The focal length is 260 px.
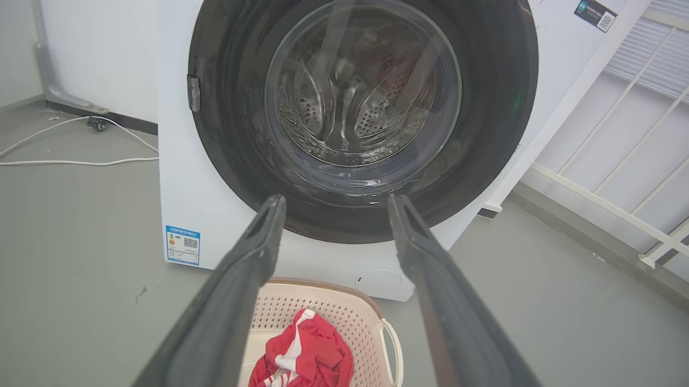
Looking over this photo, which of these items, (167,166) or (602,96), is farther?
(602,96)

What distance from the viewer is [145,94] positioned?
947 mm

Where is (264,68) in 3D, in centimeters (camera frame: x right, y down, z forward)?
(-11.5, -17.4, 38.8)

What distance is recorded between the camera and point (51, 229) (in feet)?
1.958

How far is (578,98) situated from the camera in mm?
1023

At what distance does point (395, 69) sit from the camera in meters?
0.417

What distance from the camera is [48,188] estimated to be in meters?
0.685

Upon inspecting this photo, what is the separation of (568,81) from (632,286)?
4.888 ft

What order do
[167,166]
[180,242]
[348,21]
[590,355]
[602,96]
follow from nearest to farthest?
1. [348,21]
2. [167,166]
3. [180,242]
4. [590,355]
5. [602,96]

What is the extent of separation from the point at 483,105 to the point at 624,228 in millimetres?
1785

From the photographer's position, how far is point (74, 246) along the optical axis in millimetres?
584

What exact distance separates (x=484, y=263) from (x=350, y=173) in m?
0.786

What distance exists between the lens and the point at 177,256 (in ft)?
1.903

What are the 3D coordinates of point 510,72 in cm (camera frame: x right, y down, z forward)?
(22.8, -15.5, 35.1)

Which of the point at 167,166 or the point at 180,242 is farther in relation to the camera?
the point at 180,242

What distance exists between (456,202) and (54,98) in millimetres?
1363

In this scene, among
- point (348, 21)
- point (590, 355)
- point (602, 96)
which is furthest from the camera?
point (602, 96)

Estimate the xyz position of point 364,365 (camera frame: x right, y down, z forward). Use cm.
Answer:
(4.4, 34.7, 50.5)

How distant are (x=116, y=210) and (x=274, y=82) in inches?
24.51

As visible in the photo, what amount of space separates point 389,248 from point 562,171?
5.411 ft

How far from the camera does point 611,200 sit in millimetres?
1453

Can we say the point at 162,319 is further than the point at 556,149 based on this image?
No

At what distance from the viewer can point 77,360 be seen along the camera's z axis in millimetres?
422
